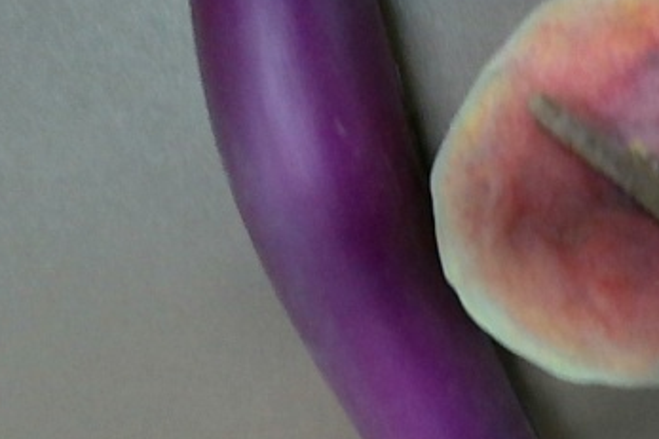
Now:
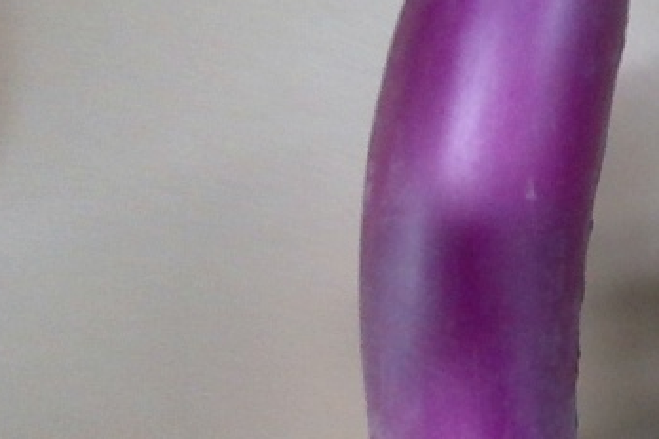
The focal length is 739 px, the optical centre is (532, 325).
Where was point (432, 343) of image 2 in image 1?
moved
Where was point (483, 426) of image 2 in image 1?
moved
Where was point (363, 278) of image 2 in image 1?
moved
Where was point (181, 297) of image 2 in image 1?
out of view
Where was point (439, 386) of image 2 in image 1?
moved
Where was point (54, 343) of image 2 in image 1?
out of view
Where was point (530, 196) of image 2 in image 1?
moved
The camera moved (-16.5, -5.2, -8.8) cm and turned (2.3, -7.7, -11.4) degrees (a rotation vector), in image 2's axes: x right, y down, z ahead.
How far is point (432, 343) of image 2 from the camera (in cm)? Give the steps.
In image 1: it moved, so can't triangulate
Estimated depth ≈ 11.3 cm
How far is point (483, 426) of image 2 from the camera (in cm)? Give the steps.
In image 1: it moved, so can't triangulate
Estimated depth ≈ 11.7 cm
